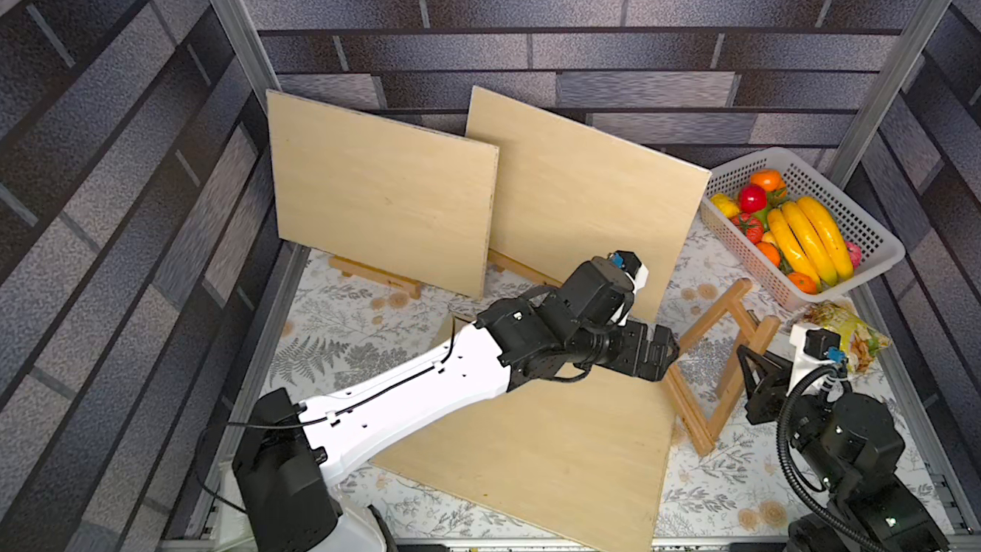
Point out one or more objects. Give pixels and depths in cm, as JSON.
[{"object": "yellow banana bunch", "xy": [807, 232], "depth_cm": 103.5}, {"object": "white plastic basket", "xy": [793, 228], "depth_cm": 105.3}, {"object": "red apple", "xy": [753, 196], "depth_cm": 107.1}, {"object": "yellow lemon", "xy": [721, 199], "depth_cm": 112.5}, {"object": "orange fruit top", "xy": [771, 180], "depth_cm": 113.0}]
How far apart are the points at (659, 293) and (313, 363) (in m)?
0.633
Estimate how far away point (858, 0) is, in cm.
93.5
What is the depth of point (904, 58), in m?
0.981
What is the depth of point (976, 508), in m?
0.849
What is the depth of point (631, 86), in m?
1.072
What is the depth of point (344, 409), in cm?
44.6
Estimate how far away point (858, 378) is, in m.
0.945
